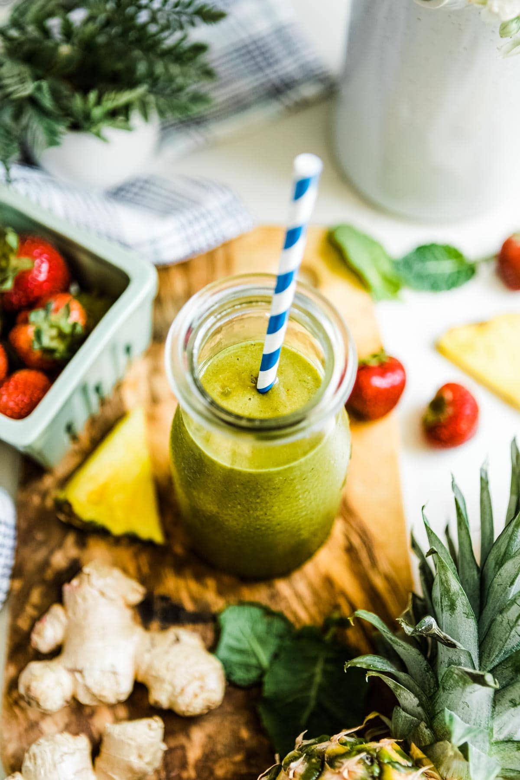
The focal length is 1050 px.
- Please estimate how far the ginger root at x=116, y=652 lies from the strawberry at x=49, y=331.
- 14 cm
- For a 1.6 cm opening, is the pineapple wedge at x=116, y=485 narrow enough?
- No
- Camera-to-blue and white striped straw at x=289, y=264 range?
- 33 cm
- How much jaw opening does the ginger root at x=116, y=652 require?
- 8 cm
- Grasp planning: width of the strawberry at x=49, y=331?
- 3 cm
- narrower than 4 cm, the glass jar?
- No
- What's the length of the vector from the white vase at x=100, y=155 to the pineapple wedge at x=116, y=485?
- 16 cm
